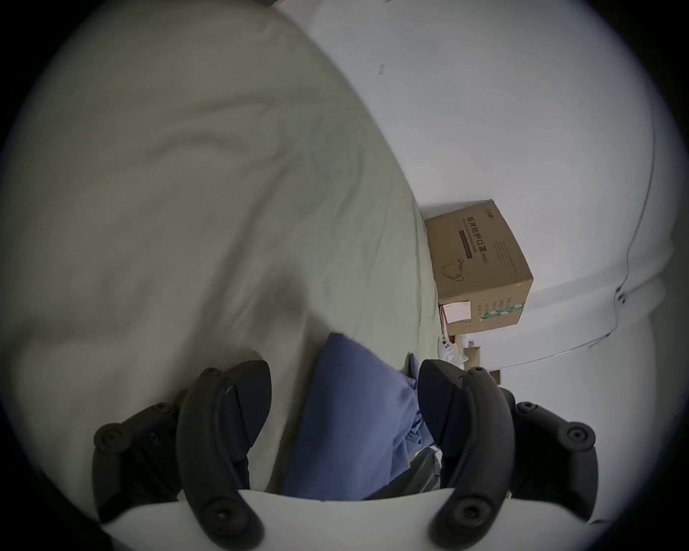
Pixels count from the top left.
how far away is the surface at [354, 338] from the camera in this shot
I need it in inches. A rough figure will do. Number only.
7

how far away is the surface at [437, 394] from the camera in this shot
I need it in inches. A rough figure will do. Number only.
3

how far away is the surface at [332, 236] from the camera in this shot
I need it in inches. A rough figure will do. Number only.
7

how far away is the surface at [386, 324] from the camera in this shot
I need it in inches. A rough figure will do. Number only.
10

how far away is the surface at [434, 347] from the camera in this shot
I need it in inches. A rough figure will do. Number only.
23

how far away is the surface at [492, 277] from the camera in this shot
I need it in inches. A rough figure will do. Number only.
31

